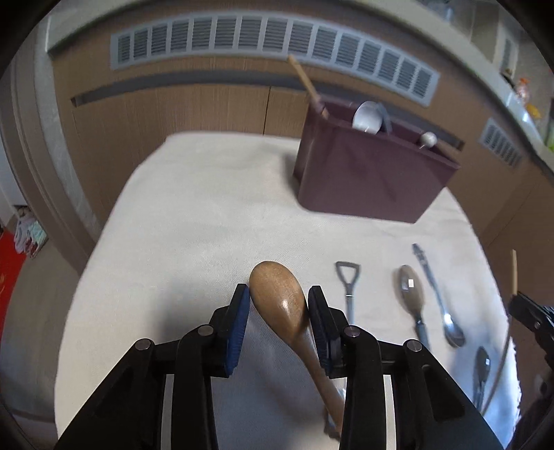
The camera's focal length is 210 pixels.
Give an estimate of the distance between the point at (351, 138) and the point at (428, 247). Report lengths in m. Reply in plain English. Best guess: 0.177 m.
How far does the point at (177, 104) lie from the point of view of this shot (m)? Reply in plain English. The camera is 0.296 m from the point at (177, 104).
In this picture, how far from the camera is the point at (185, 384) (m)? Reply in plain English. Its depth is about 0.048 m.
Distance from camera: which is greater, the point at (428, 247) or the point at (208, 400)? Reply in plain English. My answer is the point at (428, 247).
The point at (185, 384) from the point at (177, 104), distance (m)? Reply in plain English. I get 0.400 m.
